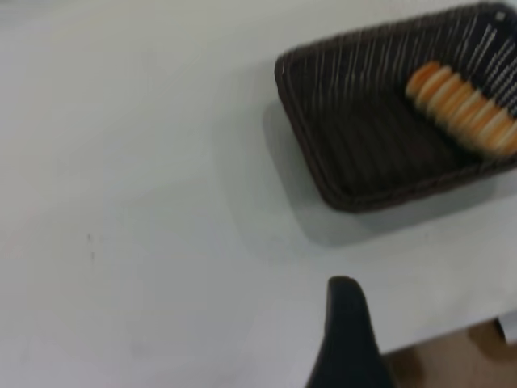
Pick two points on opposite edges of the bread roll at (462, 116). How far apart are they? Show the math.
Actual size ~ 6.0 cm
Opposite edges: (449, 134), (481, 91)
Size in the image = sqrt((481 - 449)**2 + (134 - 91)**2) = 54 px
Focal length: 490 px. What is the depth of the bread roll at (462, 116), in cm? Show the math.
Depth = focal length * actual size / size in the image = 490 * 6.0 / 54 = 54.4 cm
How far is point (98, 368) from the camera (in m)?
0.487
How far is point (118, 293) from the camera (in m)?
0.519
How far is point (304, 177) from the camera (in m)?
0.583
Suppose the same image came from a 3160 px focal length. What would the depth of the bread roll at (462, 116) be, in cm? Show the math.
Depth = focal length * actual size / size in the image = 3160 * 6.0 / 54 = 351.1 cm
